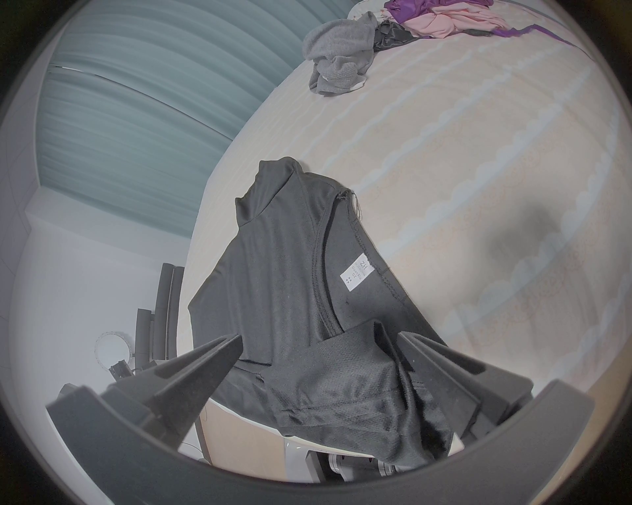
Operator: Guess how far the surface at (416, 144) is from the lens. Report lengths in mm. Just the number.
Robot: 142
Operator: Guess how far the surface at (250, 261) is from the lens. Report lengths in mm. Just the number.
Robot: 280
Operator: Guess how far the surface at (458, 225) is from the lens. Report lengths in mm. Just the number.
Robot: 106
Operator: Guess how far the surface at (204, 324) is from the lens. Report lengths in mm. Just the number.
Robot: 383
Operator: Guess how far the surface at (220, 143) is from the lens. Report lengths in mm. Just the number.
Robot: 1274
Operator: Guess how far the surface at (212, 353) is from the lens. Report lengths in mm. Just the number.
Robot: 63
